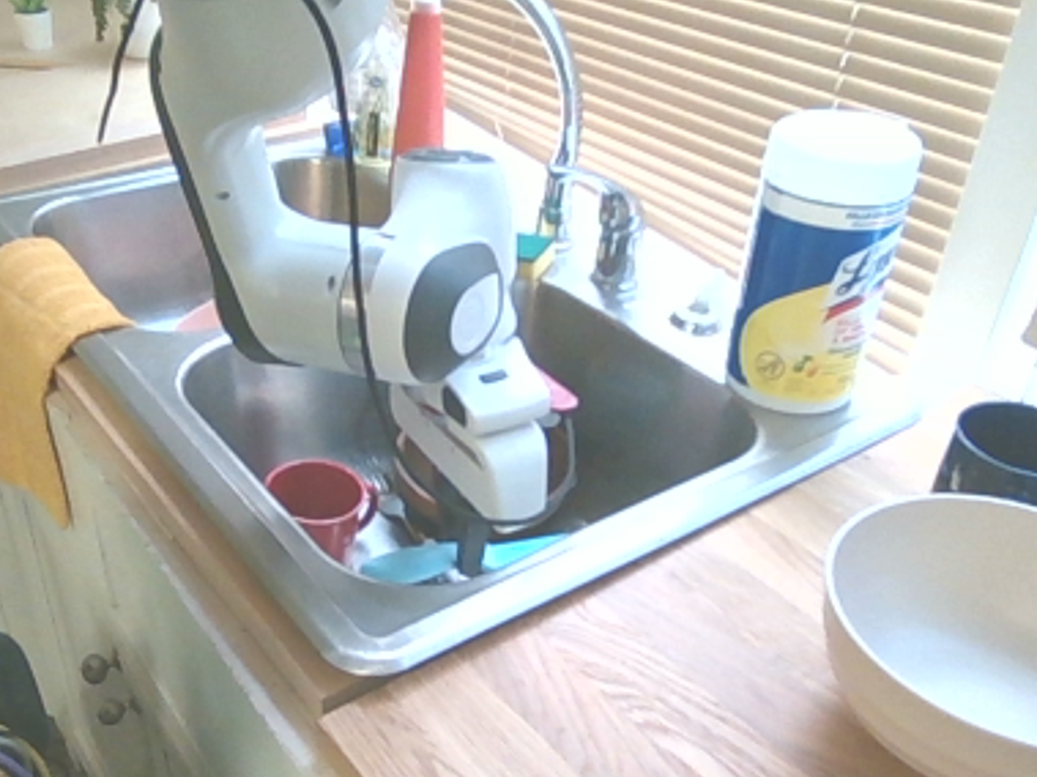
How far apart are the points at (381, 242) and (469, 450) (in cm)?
18.7
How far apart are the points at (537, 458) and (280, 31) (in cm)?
36.4
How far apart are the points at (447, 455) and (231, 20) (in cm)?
41.3
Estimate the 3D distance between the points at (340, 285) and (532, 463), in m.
0.19
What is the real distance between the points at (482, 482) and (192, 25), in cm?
38.8
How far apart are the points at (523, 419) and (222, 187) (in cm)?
25.6
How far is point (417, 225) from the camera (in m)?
0.68
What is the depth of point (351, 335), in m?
0.67
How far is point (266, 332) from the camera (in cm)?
70.2
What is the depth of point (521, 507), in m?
0.77
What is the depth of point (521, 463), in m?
0.76
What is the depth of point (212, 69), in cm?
51.8
